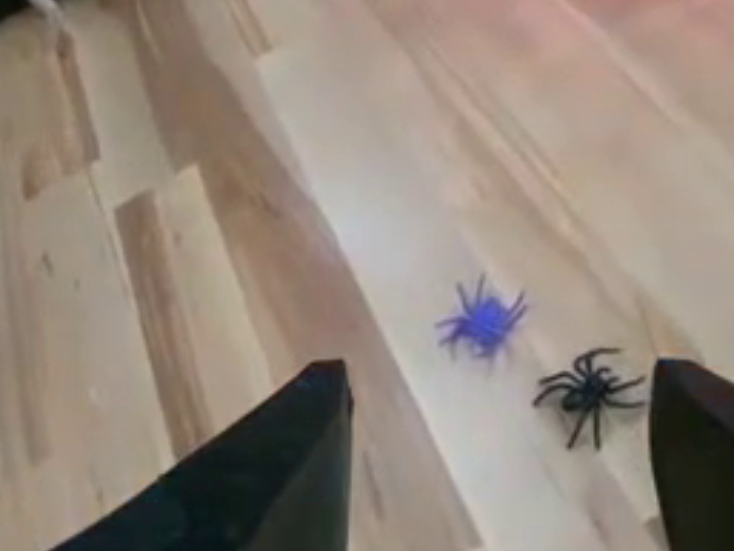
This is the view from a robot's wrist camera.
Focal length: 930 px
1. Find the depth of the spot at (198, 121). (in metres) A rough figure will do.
0.45 metres
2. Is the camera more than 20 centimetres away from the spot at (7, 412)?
Yes
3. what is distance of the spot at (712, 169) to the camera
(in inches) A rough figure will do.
13 inches
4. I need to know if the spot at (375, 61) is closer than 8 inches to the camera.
No
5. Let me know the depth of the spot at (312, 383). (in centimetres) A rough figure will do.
10 centimetres
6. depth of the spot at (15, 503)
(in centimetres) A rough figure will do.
36 centimetres
